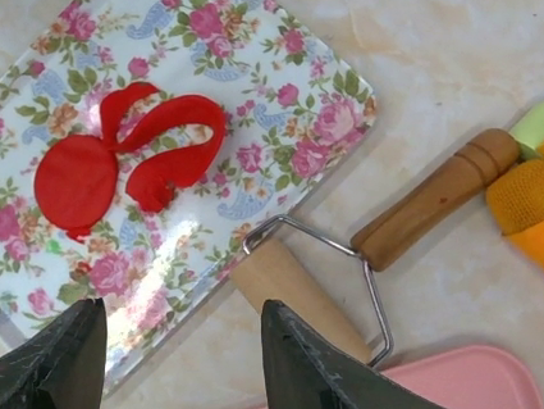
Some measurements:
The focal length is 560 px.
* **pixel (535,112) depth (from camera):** 37.4cm.
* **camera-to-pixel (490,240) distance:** 37.8cm.
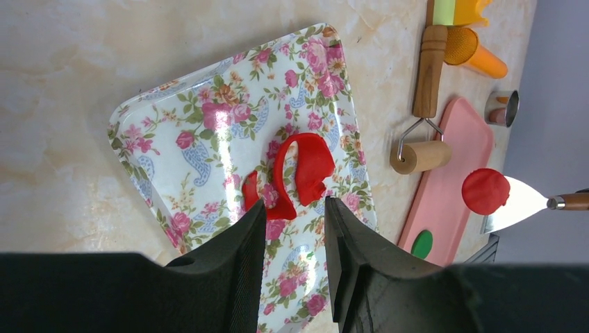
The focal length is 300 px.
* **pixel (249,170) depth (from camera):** 26.7cm.
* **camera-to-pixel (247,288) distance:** 8.0cm.
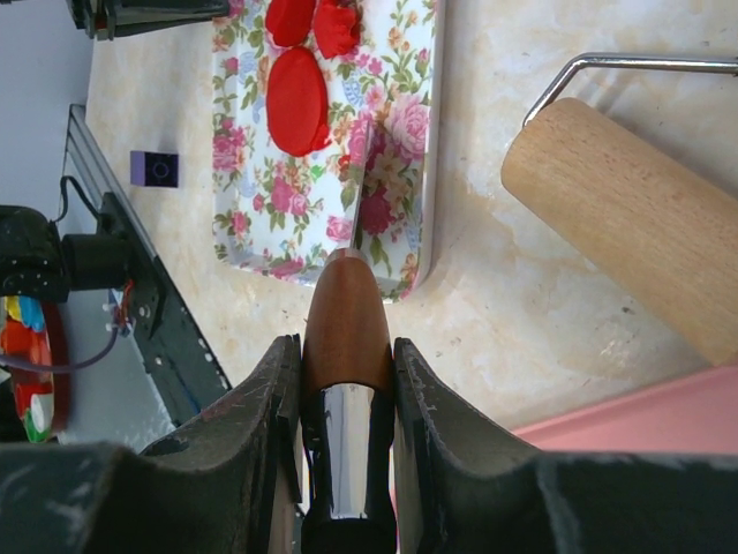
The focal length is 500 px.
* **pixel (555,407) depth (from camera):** 21.2cm.
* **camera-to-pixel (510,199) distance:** 22.1cm.
